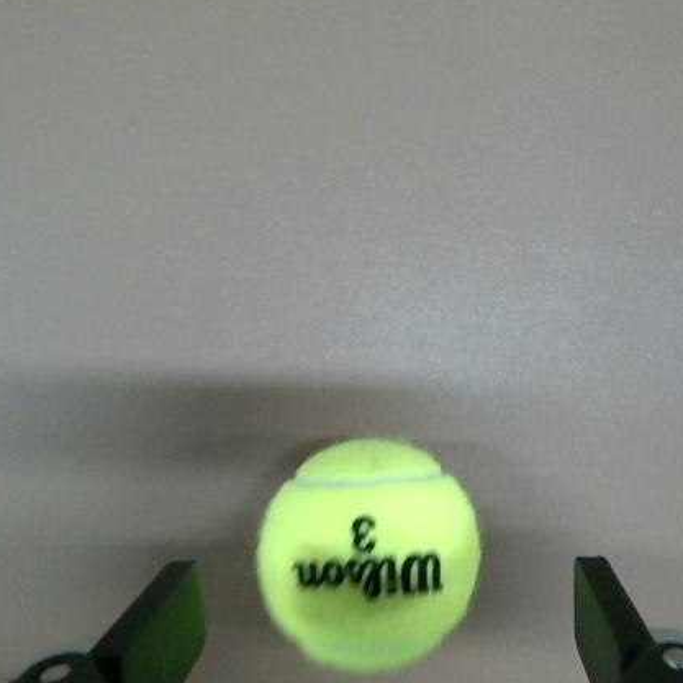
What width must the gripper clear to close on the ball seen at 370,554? 6.5 centimeters
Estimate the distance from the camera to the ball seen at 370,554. 16.8 centimeters
